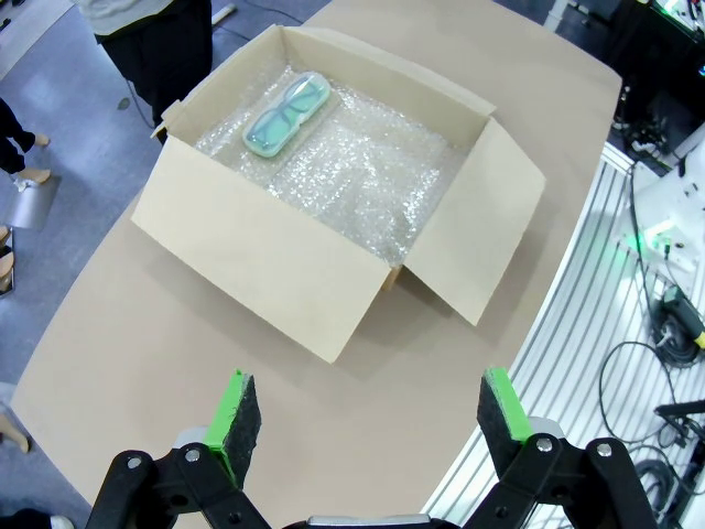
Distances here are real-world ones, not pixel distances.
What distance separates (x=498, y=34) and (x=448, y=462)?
30.25 inches

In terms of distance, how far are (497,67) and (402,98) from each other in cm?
24.5

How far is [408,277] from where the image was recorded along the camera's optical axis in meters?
0.525

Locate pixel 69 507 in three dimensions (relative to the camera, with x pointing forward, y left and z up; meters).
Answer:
(1.145, 1.176, -0.988)

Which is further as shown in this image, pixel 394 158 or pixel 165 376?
pixel 394 158

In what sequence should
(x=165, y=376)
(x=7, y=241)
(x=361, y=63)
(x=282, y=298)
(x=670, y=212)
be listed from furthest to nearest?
(x=7, y=241)
(x=670, y=212)
(x=361, y=63)
(x=165, y=376)
(x=282, y=298)

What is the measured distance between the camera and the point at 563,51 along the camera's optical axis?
26.19 inches

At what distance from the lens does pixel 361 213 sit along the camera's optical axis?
538mm

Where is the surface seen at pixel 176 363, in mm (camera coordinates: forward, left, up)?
(488, 233, -123)

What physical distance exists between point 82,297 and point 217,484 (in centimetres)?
57.2

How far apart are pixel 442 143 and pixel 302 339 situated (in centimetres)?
35.3

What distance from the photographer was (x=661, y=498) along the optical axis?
0.522 m

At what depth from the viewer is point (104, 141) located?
1.614 meters

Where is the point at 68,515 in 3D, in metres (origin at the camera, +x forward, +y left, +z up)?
(1.134, 1.189, -1.027)

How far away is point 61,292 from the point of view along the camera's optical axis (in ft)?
4.570

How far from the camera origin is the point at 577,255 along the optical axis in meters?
0.689

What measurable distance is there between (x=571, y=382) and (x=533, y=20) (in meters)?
2.290

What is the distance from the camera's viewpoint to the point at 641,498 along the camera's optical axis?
2.50 inches

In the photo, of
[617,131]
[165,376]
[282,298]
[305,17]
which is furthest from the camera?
[305,17]

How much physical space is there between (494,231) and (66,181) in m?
1.936

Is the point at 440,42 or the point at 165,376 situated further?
the point at 440,42

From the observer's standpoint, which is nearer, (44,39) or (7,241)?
(7,241)

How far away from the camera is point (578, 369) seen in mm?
625
